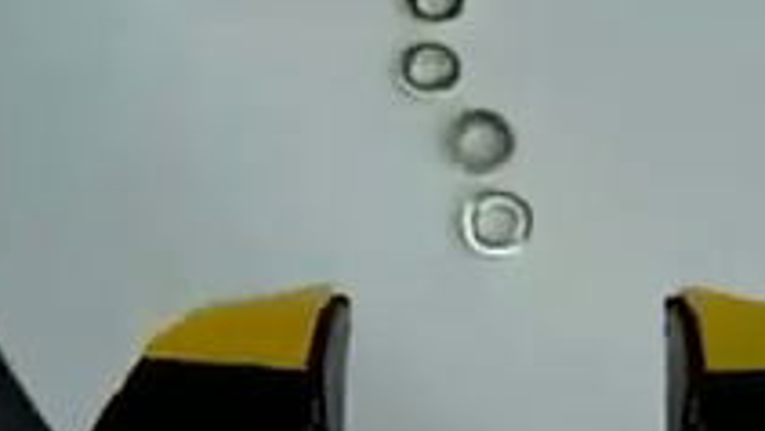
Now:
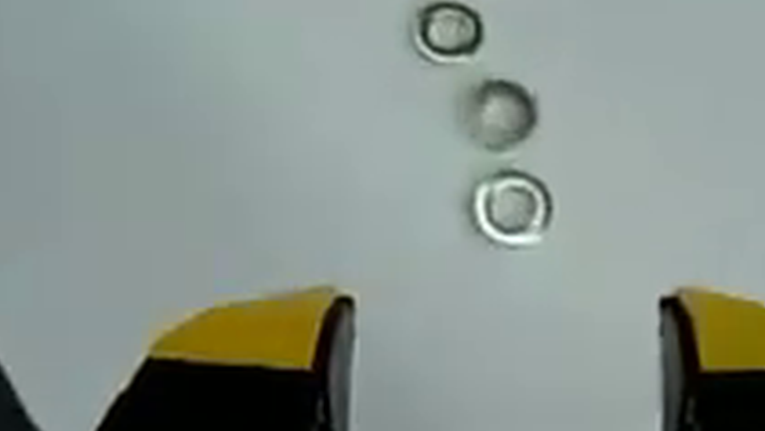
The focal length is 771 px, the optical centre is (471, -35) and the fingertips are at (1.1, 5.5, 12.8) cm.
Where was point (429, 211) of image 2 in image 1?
[416, 230]
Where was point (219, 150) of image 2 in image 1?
[219, 187]
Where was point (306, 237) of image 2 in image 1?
[305, 260]
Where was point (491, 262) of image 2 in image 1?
[477, 273]
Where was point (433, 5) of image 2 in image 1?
[414, 46]
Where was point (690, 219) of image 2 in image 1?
[663, 226]
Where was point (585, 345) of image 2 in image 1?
[574, 351]
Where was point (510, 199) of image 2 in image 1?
[493, 216]
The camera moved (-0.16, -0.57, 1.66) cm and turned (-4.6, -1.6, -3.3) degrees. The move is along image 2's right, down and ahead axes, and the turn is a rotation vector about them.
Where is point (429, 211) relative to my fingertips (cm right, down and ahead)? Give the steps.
Same point in image 1: (416, 230)
Lens distortion: too large to triangulate
Depth by eye: about 17.9 cm
Right of the camera: about -1.0 cm
Down from the camera: about 6.0 cm
From the fingertips = (right, down, depth) - fingertips = (-1.0, 6.0, 17.9) - (1.1, 5.5, 12.8) = (-2.1, 0.5, 5.1) cm
Between the fingers? no
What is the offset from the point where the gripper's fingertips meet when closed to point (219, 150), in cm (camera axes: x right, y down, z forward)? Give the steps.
Same point in image 1: (219, 187)
Lens distortion: too large to triangulate
Depth by eye: about 18.9 cm
Right of the camera: about -6.6 cm
Down from the camera: about 4.8 cm
From the fingertips = (right, down, depth) - fingertips = (-6.6, 4.8, 18.9) - (1.1, 5.5, 12.8) = (-7.7, -0.7, 6.1) cm
Between the fingers? no
